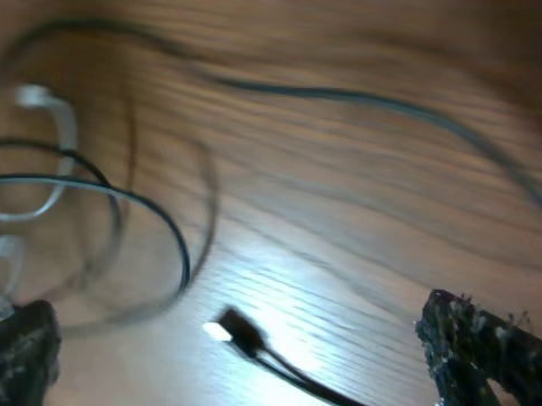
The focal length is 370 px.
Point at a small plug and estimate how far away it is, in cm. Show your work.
Position in the image: (235, 331)
Edge pixels: (218, 318), (259, 351)
Span in the image = √((259 − 218)² + (351 − 318)²) = 53 px
Real span ≈ 3.2 cm
Depth = focal length × real span ÷ span in the image = 370 × 3.2 ÷ 53 = 22.3 cm
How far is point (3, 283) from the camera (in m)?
0.321
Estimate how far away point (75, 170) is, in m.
0.263
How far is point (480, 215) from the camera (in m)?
0.163
